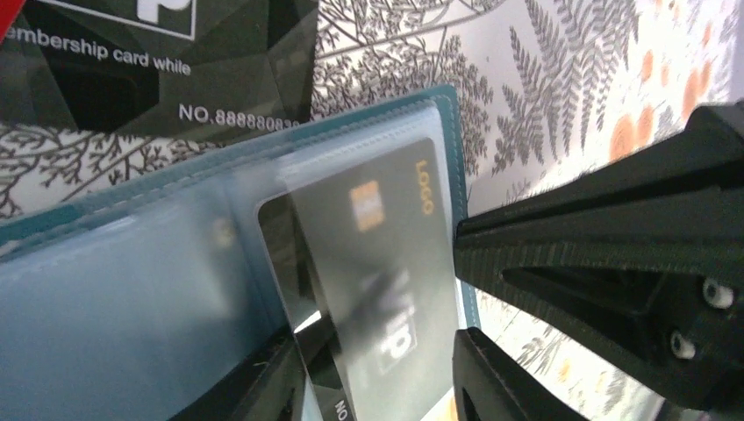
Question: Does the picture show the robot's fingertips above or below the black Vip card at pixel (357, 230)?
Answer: below

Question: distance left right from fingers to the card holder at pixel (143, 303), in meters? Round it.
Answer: 0.05 meters left

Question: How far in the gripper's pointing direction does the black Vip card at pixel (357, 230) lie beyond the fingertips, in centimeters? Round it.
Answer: 1 centimeter

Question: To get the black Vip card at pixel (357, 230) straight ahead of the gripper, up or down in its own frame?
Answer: up

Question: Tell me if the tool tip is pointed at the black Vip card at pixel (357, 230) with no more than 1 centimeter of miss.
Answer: no

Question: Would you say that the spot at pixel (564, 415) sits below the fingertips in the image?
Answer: yes

